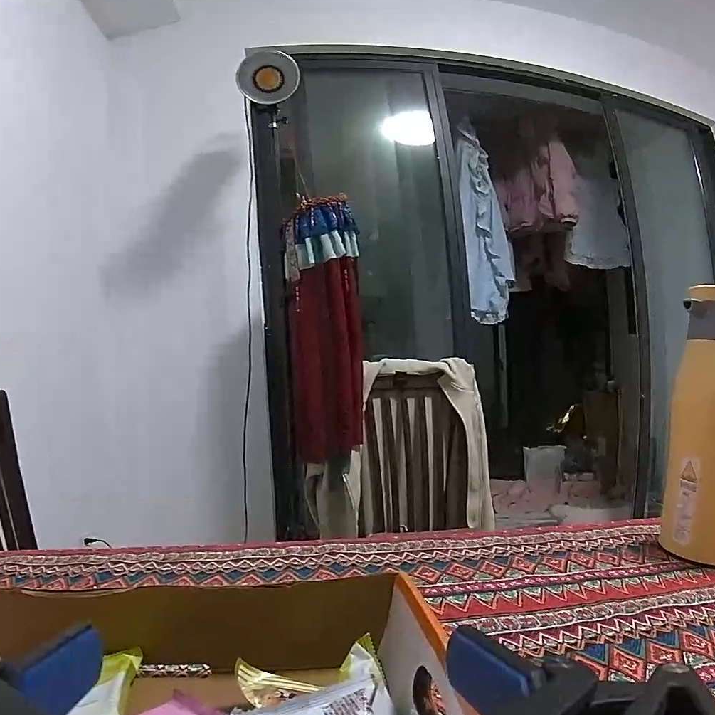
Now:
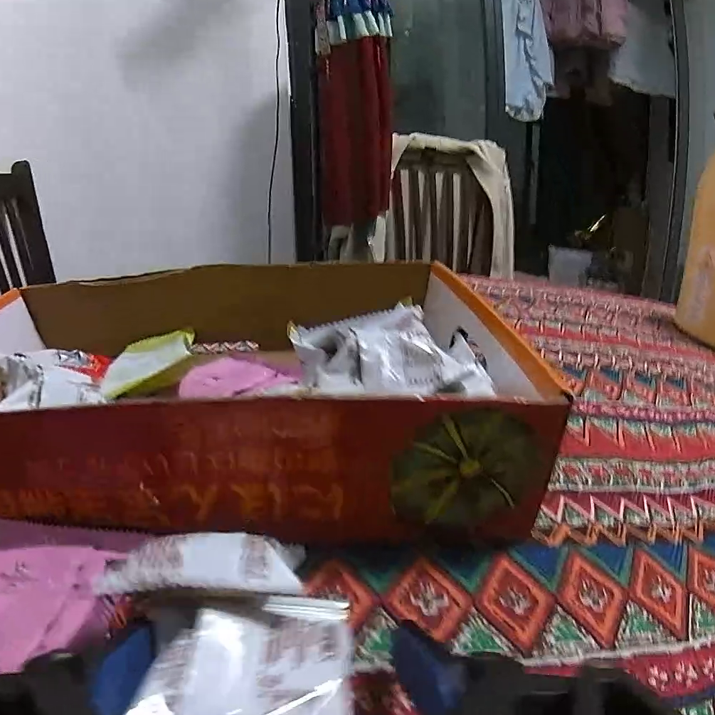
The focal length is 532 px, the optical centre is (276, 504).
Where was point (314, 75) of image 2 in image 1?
[285, 303]
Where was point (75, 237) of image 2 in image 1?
[53, 472]
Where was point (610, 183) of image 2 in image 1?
[577, 369]
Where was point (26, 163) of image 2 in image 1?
[3, 393]
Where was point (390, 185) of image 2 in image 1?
[363, 417]
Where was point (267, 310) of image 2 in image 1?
[217, 635]
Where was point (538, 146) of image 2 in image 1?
[505, 345]
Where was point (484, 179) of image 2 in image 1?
[456, 399]
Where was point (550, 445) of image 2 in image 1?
out of view
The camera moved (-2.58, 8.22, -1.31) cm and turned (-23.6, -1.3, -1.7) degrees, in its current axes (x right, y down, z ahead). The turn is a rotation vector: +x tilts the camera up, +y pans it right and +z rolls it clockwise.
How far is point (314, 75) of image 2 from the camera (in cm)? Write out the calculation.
Match in image 1: (285, 303)
Lens distortion: too large to triangulate
Depth by eye ≈ 116.7 cm
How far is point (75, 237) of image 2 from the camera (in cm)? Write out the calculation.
Match in image 1: (53, 472)
Lens distortion: too large to triangulate
Depth by eye ≈ 129.5 cm
